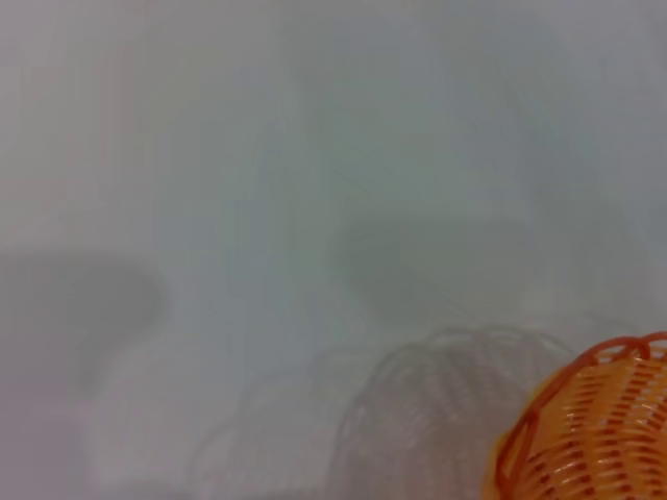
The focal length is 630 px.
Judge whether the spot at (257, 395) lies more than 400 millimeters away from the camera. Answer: nope
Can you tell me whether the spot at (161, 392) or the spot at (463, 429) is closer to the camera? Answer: spot at (161, 392)
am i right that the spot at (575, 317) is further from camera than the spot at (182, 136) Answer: yep
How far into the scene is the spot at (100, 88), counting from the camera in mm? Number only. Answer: 252
